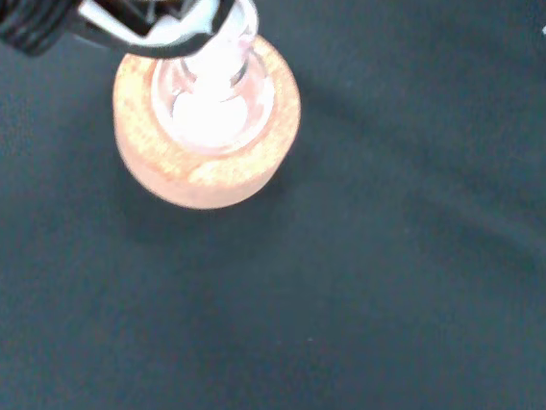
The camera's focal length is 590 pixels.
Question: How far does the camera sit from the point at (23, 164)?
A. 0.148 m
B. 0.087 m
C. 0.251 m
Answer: C

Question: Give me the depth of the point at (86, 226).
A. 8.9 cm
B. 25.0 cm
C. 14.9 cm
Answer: B

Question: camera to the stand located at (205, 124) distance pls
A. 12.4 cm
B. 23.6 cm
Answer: B

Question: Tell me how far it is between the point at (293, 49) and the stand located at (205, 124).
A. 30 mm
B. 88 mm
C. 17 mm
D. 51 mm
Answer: B

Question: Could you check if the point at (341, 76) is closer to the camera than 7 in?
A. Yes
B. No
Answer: B

